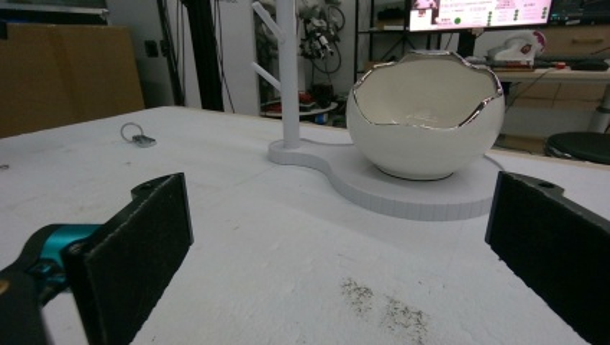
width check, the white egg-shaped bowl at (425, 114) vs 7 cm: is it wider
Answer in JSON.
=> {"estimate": true}
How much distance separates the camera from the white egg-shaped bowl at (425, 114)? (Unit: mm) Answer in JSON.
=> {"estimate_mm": 316}
